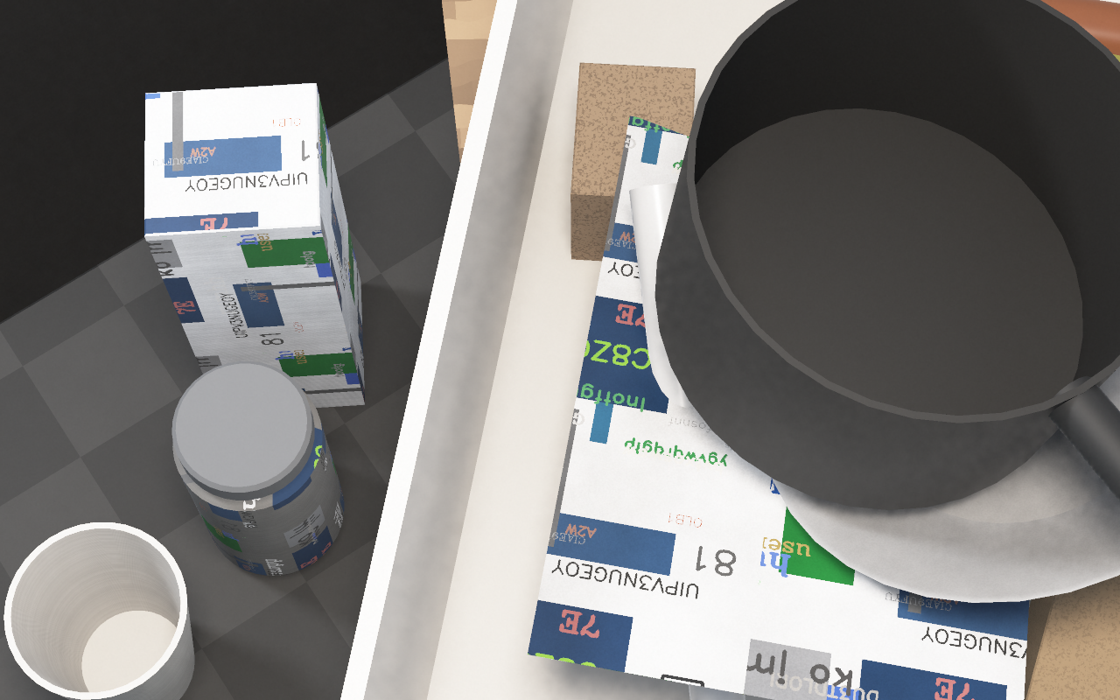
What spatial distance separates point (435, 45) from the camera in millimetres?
1716

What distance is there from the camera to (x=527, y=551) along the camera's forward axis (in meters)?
1.102

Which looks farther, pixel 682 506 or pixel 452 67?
pixel 452 67

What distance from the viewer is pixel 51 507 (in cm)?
111.7

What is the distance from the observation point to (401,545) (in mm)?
889

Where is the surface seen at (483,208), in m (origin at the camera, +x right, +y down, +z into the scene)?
(-0.033, -0.061, 0.974)

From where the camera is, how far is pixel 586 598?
37.70 inches

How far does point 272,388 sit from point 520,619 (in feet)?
0.591

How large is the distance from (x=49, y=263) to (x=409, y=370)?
0.578 m

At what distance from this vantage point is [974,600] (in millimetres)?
920

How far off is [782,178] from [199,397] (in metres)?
0.279

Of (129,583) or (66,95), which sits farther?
(66,95)

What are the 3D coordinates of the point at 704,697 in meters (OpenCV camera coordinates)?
(0.065, 0.157, 1.011)

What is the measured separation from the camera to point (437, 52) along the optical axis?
67.96 inches

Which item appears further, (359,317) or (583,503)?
(359,317)

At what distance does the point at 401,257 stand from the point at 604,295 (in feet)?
0.531

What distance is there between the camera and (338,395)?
112.0 centimetres
